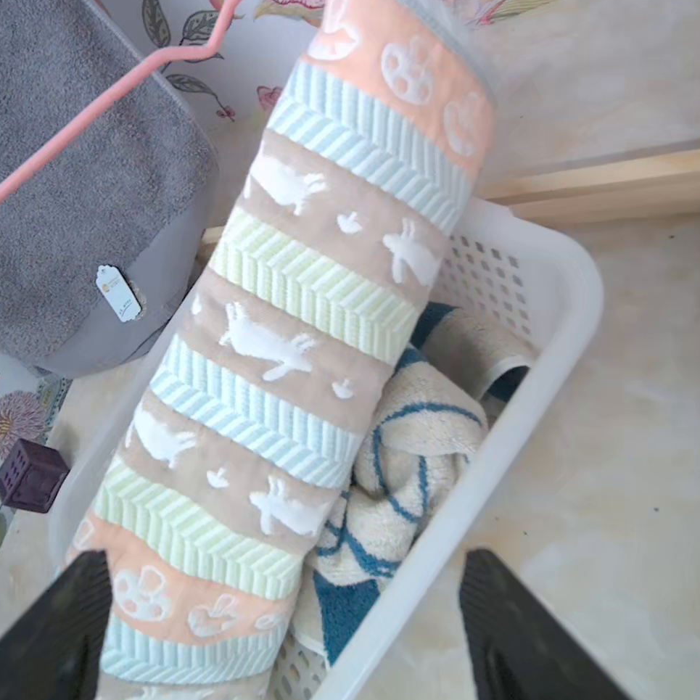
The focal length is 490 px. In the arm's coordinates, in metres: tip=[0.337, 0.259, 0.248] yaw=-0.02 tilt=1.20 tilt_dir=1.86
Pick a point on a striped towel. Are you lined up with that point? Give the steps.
Striped towel: pixel (229, 470)
Spot straight below the gripper: (568, 651)
Error right in the image: about -0.091 m
Error up in the image: about 0.060 m
Image right, in the arm's axes = (cos(yaw), sin(yaw)) = (cos(-0.02), sin(-0.02)) = (1.000, -0.020)
Image up, in the arm's axes = (-sin(yaw), cos(yaw)) = (0.020, 1.000)
Move = error right * image right + error up * image up = -0.091 * (1.000, -0.020) + 0.060 * (0.020, 1.000) = (-0.090, 0.062) m
New position = tip + move = (0.337, 0.259) + (-0.090, 0.062) = (0.247, 0.321) m
Distance to move = sqrt((-0.090)^2 + 0.062^2) = 0.109 m
Lined up (within 0.02 m)? 0.109 >= 0.02, so no
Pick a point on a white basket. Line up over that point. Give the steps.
White basket: pixel (514, 270)
Spot straight below the gripper: (568, 651)
Error right in the image: about 0.040 m (as if seen from straight overhead; perspective puts the point's pixel left of the landing spot)
Error up in the image: about 0.149 m
Image right, in the arm's axes = (cos(yaw), sin(yaw)) = (cos(-0.02), sin(-0.02)) = (1.000, -0.020)
Image up, in the arm's axes = (-sin(yaw), cos(yaw)) = (0.020, 1.000)
Move = error right * image right + error up * image up = 0.040 * (1.000, -0.020) + 0.149 * (0.020, 1.000) = (0.043, 0.148) m
New position = tip + move = (0.337, 0.259) + (0.043, 0.148) = (0.380, 0.407) m
Distance to move = sqrt(0.043^2 + 0.148^2) = 0.154 m
Already lined up (within 0.02 m)? 0.154 >= 0.02, so no
